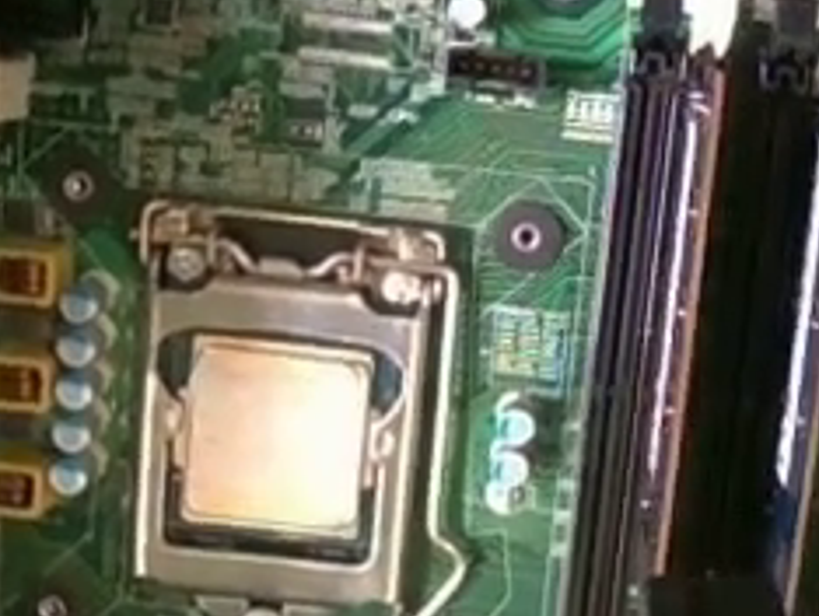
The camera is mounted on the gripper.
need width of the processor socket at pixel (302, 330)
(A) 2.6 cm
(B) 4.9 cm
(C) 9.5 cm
B
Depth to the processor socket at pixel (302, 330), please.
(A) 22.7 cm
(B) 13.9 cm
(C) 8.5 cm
A
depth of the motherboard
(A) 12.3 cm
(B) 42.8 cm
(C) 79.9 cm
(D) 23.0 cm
D
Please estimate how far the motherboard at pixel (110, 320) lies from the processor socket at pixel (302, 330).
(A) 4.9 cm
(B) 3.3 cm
B
